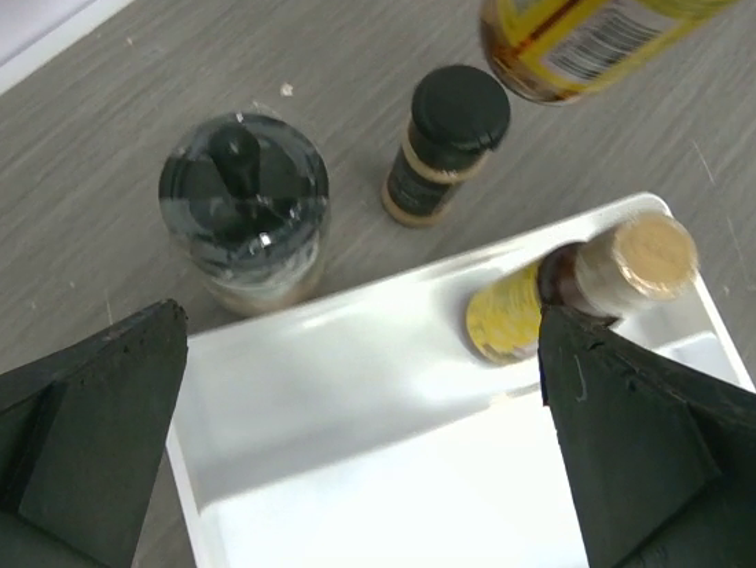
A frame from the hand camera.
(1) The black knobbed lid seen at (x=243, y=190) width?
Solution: About 58 mm
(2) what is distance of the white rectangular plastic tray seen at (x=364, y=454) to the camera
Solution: About 293 mm
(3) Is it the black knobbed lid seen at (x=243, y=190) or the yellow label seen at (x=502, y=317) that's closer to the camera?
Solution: The black knobbed lid
